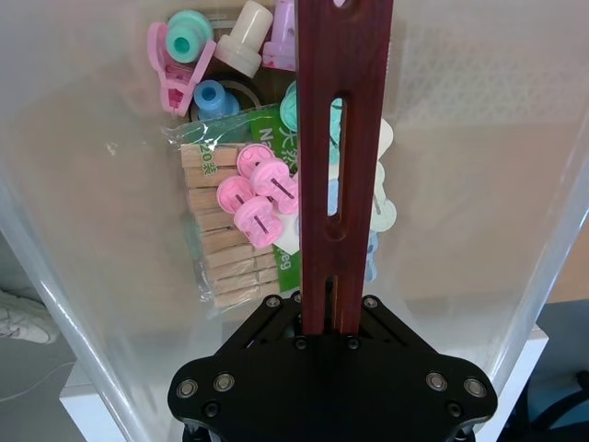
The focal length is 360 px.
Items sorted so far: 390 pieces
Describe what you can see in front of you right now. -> I'm looking down into a translucent plastic container holding a clear packet of wooden pegs or clips and several small pink, teal, white, blue and purple plastic pieces. A long dark reddish bar with slots extends over it from the black gripper hardware at the bottom of the view. Beyond the container's edges there are glimpses of the floor and surroundings.
Is pixel [402, 278] nearer the camera than pixel [75, 15], or is it the reverse? -> pixel [75, 15]
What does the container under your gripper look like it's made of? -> Translucent plastic
Looking at this photo, what's the depth of pixel [25, 395], in centimeters? -> 114.1
What depth would a depth sensor at the camera report for pixel [386, 424], in centimeters? -> 9.7
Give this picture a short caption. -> A gripper hovers over a clear bin of colorful small plastic pieces and a packet of wooden items.
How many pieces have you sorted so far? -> 390 pieces
Tell which is farther away: the point at [317, 139] or pixel [406, 254]. -> pixel [406, 254]
